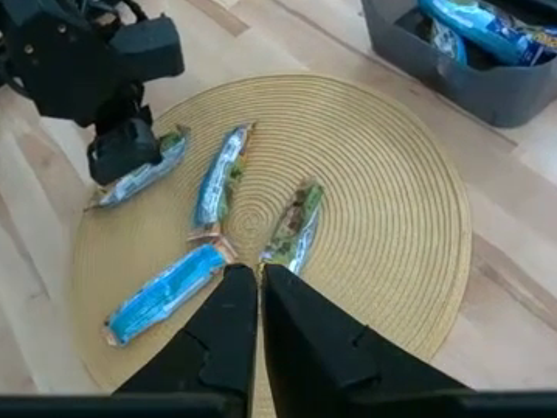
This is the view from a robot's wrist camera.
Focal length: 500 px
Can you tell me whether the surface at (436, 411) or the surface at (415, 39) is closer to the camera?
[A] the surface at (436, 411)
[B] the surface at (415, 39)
[A]

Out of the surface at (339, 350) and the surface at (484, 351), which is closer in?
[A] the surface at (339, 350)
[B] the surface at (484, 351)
[A]

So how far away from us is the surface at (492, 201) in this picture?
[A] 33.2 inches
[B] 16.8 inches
[B]

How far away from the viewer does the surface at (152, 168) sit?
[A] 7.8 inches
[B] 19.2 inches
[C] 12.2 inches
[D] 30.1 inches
[B]

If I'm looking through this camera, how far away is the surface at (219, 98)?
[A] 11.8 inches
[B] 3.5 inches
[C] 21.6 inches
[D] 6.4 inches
[C]

